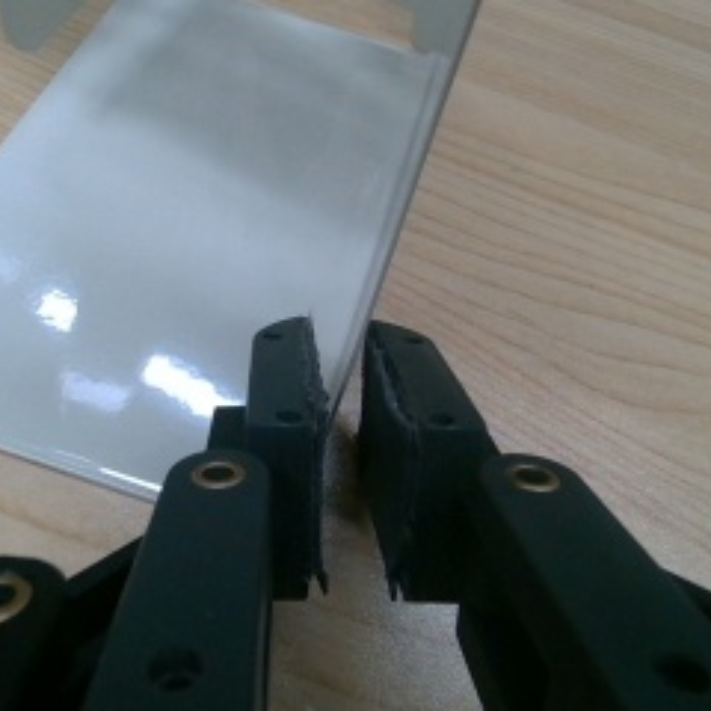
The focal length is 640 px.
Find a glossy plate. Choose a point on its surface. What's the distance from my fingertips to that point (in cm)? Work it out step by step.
Where the fingertips would meet: at (333, 405), depth ≈ 11.2 cm
Glossy plate: at (176, 214), depth ≈ 13.7 cm
Forward = object depth − fingertip depth = 13.7 − 11.2 = 2.5 cm
Right of the fingertips ≈ -3.2 cm
Down from the fingertips ≈ -3.9 cm
Distance = √(forward² + right² + down²) = √(2.5² + (-3.2)² + (-3.9)²) = 5.6 cm
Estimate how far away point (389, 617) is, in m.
0.099
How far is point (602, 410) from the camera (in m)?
0.121
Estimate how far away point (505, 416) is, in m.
0.119
